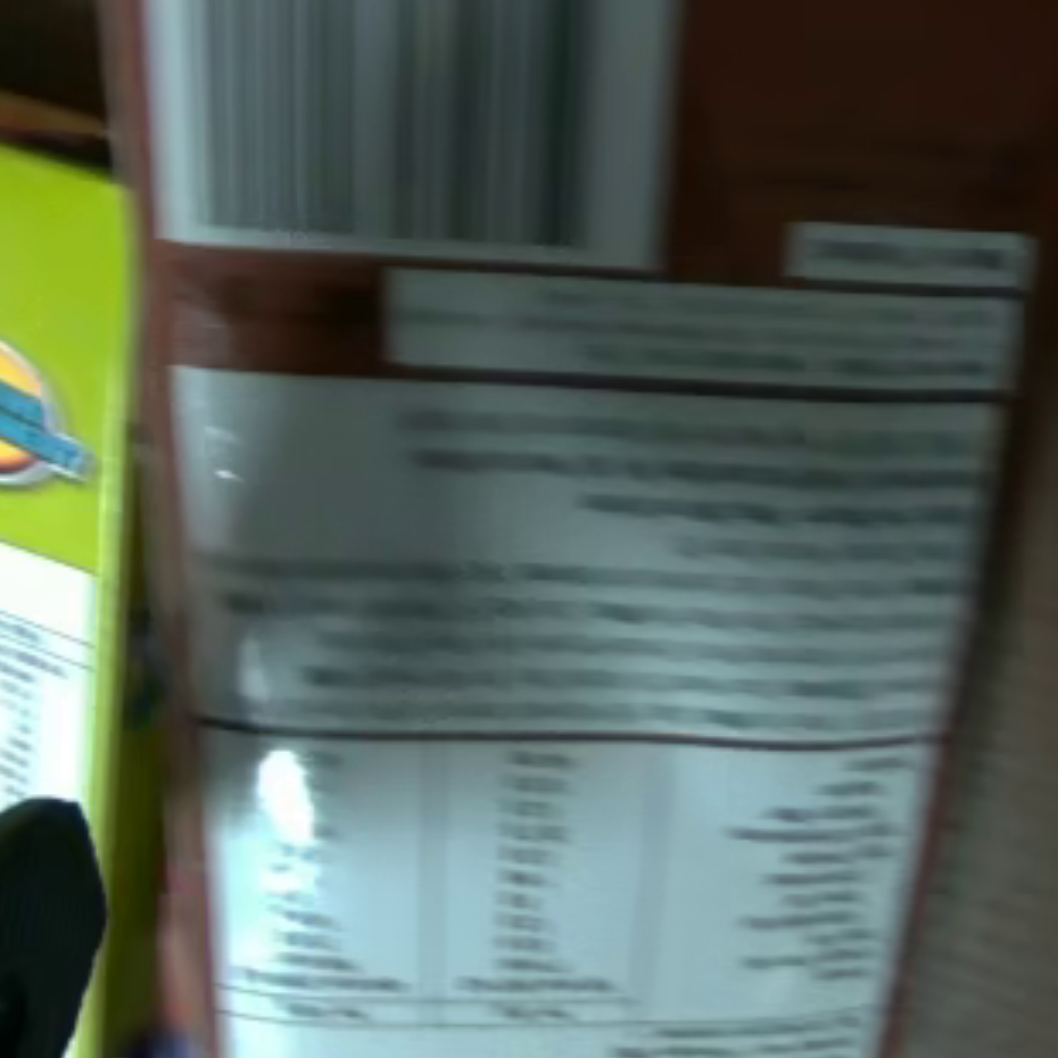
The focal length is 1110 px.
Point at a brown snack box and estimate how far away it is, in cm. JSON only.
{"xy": [848, 5], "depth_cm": 7.9}
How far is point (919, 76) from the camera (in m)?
0.081
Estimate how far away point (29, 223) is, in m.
0.116
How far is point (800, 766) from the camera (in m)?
0.100
